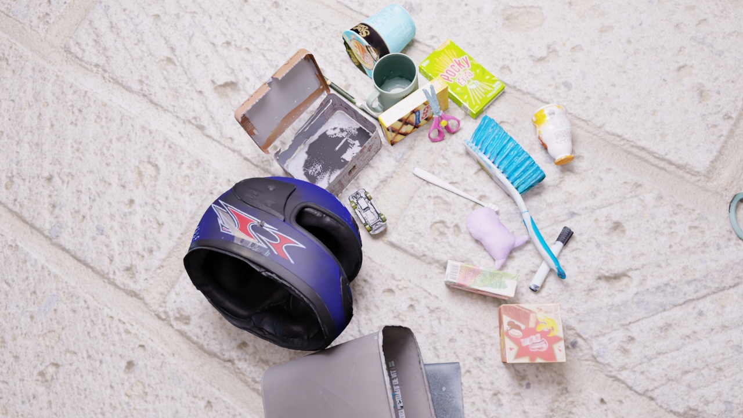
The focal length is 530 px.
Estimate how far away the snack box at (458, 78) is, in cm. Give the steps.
Edge pixels: (432, 52), (490, 102)
Physical size across the line of sight: about 15.2 cm
Size in pixels = sqrt((490 - 432)^2 + (102 - 52)^2) = 77 px
Depth = focal length * physical size / size in pixels = 530 * 15.2 / 77 = 104.6 cm
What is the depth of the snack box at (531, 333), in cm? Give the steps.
Edge pixels: (499, 333), (563, 333)
Physical size across the line of sight: about 10.7 cm
Size in pixels = 563 - 499 = 64 px
Depth = focal length * physical size / size in pixels = 530 * 10.7 / 64 = 88.6 cm
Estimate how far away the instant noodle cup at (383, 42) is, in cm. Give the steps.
Edge pixels: (351, 60), (408, 12)
Physical size across the line of sight: about 14.8 cm
Size in pixels = sqrt((408 - 351)^2 + (60 - 12)^2) = 75 px
Depth = focal length * physical size / size in pixels = 530 * 14.8 / 75 = 104.6 cm
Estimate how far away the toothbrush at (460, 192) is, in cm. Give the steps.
Edge pixels: (413, 169), (497, 211)
Physical size across the line of sight: about 17.7 cm
Size in pixels = sqrt((497 - 413)^2 + (211 - 169)^2) = 94 px
Depth = focal length * physical size / size in pixels = 530 * 17.7 / 94 = 99.8 cm
